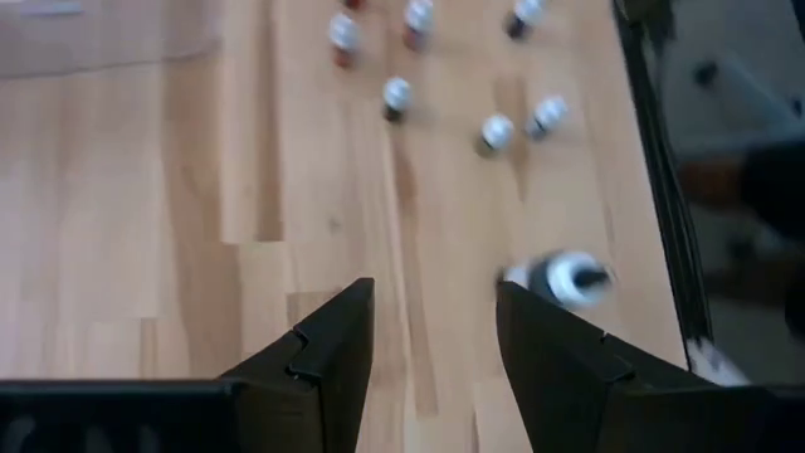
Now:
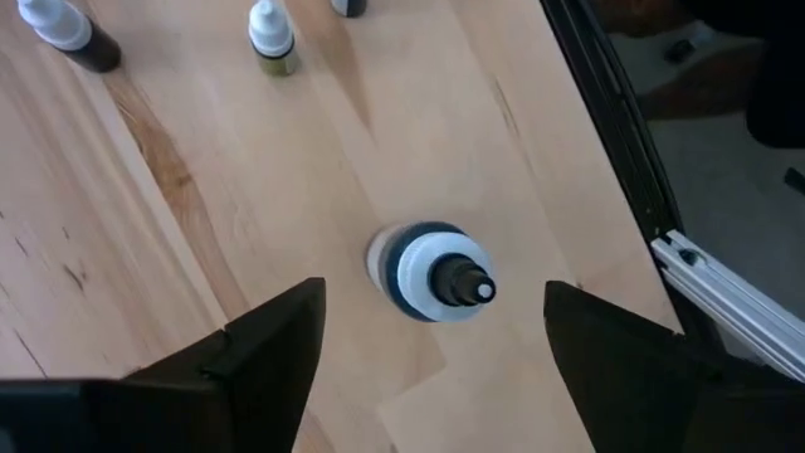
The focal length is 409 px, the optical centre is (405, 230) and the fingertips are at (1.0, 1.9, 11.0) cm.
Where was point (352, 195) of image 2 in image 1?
[500, 237]
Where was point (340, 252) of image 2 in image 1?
[482, 268]
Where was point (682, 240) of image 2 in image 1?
[710, 348]
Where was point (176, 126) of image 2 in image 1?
[418, 166]
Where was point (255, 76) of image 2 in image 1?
[469, 153]
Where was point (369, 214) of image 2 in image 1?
[505, 251]
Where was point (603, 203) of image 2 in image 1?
[658, 301]
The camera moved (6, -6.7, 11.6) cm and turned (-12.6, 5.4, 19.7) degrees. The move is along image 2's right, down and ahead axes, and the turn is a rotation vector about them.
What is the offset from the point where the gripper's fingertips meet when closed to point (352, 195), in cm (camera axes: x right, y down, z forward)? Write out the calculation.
Same point in image 1: (500, 237)
Lens distortion: small
With the camera's turn undone = (500, 237) rotated by (12.6, -5.4, -19.7) degrees = (444, 122)
Shift in x = 444 - 352 = 92 px
Pixels from centre = 444 - 405 = 39 px
Depth = (focal length · move right - pixels from centre · move ahead) / shift = (409 · 6 - 39 · 11.6) / 92 = (2454 - 452.4) / 92 = 2001.6 / 92 = 21.8 cm
Right of the camera = (x - centre x) · depth / focal length = (352 - 405) · 21.8 / 409 = -2.8 cm
Down from the camera = (y - centre y) · depth / focal length = (195 - 230) · 21.8 / 409 = -1.9 cm
Offset = (right, down, depth) - fingertips = (-2.8, -1.9, 21.8) - (1.0, 1.9, 11.0) = (-3.8, -3.8, 10.8) cm
Is that point where the fingertips would close? no
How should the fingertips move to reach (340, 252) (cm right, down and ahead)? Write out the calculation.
Same point in image 1: (482, 268)
Lens distortion: small
With the camera's turn undone = (482, 268) rotated by (12.6, -5.4, -19.7) degrees = (437, 158)
Shift in x = 437 - 340 = 97 px
Pixels from centre = 437 - 405 = 32 px
Depth = (focal length · move right - pixels from centre · move ahead) / shift = (409 · 6 - 32 · 11.6) / 97 = (2454 - 371.2) / 97 = 2082.8 / 97 = 21.5 cm
Right of the camera = (x - centre x) · depth / focal length = (340 - 405) · 21.5 / 409 = -3.4 cm
Down from the camera = (y - centre y) · depth / focal length = (252 - 230) · 21.5 / 409 = 1.2 cm
Offset = (right, down, depth) - fingertips = (-3.4, 1.2, 21.5) - (1.0, 1.9, 11.0) = (-4.4, -0.7, 10.5) cm
Is that point where the fingertips would close? no
